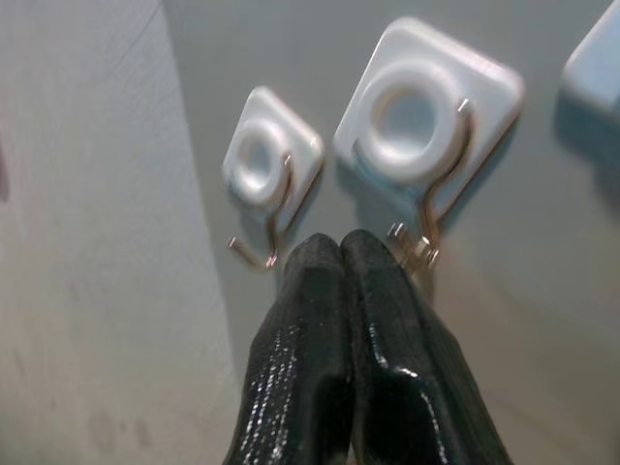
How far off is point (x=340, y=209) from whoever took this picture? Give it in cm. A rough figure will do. approx. 14 centimetres
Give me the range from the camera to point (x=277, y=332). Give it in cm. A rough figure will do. approx. 6 centimetres
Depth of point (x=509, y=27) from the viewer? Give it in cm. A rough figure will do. approx. 9 centimetres
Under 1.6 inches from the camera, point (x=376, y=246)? nope
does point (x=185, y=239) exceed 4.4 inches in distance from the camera yep
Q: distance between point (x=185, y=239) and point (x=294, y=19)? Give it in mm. approx. 137 millimetres
